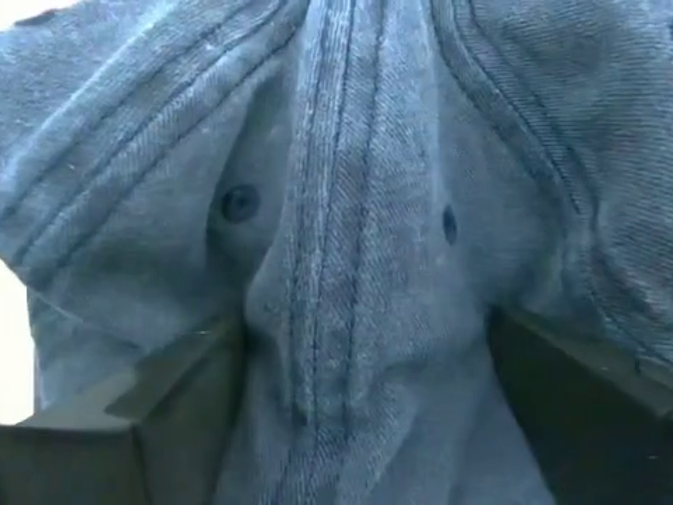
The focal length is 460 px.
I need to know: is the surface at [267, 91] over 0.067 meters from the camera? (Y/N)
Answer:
Y.
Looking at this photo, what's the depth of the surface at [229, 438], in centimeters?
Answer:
9.1 centimeters.
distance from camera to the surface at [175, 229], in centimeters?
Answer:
9.5 centimeters.
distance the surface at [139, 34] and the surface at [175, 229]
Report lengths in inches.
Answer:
1.5 inches.
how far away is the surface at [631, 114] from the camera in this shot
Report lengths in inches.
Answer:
3.3 inches.
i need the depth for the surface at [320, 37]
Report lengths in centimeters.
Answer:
8.3 centimeters.
